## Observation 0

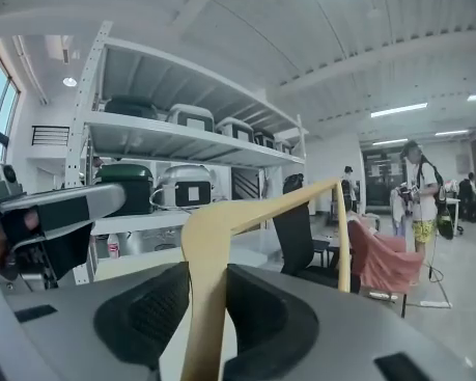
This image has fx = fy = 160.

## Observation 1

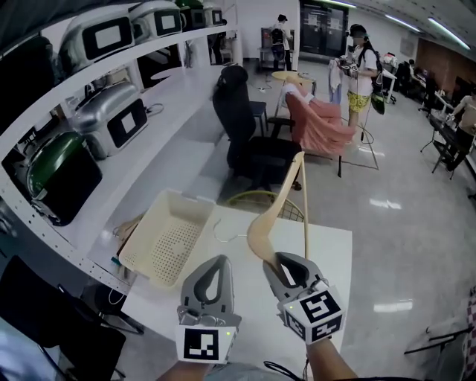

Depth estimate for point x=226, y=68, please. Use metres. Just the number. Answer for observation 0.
1.85
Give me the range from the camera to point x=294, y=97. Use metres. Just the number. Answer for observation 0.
2.72
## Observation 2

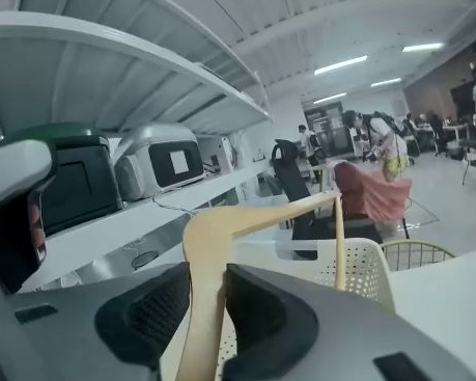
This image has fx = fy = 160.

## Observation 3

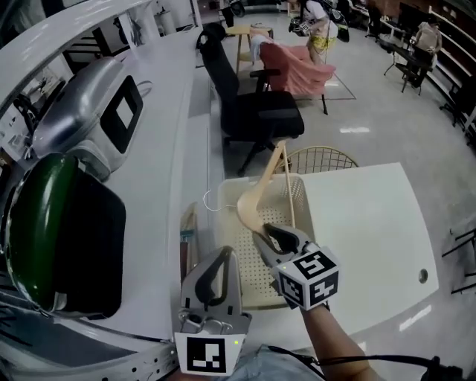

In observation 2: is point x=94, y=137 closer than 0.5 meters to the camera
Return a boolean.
True
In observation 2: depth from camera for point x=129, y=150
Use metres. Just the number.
0.41
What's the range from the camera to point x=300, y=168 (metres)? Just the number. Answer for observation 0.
5.04
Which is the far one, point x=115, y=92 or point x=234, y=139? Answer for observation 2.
point x=234, y=139
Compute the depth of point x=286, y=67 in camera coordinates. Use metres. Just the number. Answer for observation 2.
2.94
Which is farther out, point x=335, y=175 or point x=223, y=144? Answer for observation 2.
point x=223, y=144
